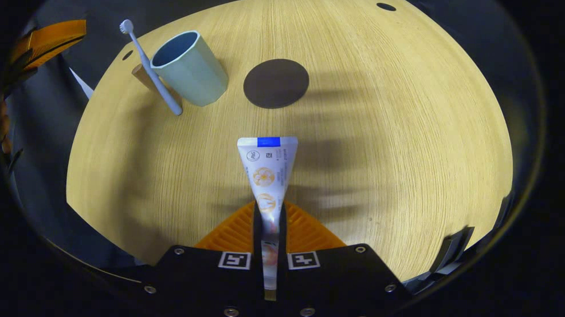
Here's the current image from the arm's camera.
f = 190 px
> width of the dark round coaster?
About 9.0 centimetres.
> Compute the depth of the pale blue cup in camera coordinates.
19.0 centimetres from the camera.
> Any idea how far the worktop at pixel column 385, row 143 is from the pale blue cup at pixel column 190, row 67?
Close to 23.7 centimetres.
> Given the dark round coaster and the toothpaste, return the one closer to the camera.
The toothpaste, by the look of it.
